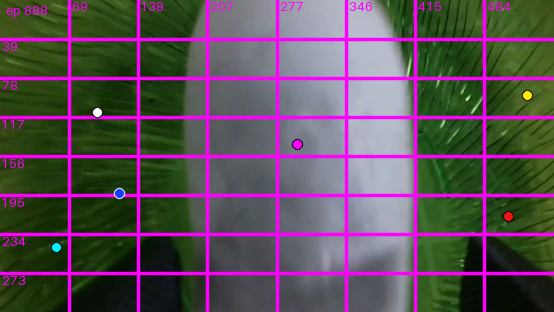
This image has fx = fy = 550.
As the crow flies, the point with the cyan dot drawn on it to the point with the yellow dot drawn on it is 165 mm.
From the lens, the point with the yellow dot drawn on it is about 191 mm away.
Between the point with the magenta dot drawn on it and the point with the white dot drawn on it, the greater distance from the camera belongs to the point with the white dot drawn on it.
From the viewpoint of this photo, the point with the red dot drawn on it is 202 mm away.
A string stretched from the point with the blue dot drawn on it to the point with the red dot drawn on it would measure 139 mm.
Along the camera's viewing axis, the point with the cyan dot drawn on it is 173 mm out.
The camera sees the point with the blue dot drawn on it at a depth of 182 mm.
